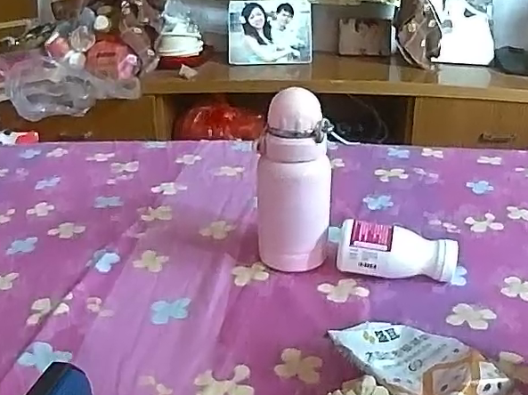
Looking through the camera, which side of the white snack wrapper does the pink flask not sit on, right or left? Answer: right
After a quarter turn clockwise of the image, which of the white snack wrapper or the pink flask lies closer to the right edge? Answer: the pink flask
